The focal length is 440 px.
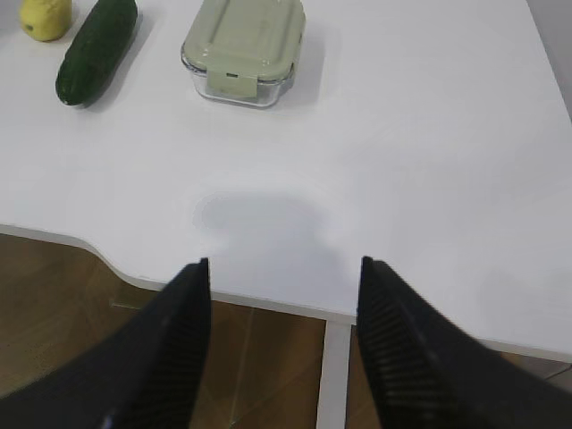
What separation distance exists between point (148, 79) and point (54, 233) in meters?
0.189

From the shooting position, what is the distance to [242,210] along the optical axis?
0.370 metres

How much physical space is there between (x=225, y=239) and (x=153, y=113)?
157mm

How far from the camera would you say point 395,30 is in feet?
1.773

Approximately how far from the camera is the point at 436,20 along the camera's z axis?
1.844ft

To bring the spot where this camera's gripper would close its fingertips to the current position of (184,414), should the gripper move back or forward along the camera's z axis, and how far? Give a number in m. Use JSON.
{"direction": "back", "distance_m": 0.026}

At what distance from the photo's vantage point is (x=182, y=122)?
42.0 cm

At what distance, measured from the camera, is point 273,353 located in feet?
3.624

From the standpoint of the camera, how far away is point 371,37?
528 mm

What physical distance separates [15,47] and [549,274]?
0.551 metres

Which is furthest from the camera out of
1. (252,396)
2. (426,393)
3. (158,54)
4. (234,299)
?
(252,396)

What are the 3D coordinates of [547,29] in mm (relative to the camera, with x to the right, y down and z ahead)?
(346, -226, 590)

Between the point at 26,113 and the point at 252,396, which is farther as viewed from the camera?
the point at 252,396

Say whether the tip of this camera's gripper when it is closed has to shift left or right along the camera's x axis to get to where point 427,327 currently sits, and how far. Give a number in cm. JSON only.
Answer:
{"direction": "right", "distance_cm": 2.8}

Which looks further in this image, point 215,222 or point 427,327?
point 215,222

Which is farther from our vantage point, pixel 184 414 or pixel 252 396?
pixel 252 396

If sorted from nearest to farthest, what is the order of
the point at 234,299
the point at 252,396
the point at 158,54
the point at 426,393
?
the point at 426,393, the point at 234,299, the point at 158,54, the point at 252,396

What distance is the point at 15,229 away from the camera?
34.5cm

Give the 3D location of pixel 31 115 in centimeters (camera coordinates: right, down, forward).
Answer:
(-23.6, -7.6, 40.6)

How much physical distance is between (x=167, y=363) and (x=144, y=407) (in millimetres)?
14

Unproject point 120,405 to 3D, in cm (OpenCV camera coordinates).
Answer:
(-2.3, 2.8, 6.0)

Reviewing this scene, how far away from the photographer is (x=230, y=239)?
35.3 centimetres

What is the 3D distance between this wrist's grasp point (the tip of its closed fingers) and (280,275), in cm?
22.0

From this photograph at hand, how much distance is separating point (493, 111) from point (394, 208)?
0.183 metres

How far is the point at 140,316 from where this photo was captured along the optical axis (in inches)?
3.47

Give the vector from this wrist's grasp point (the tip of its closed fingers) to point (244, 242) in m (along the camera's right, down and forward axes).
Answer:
(-0.034, 0.010, 0.231)
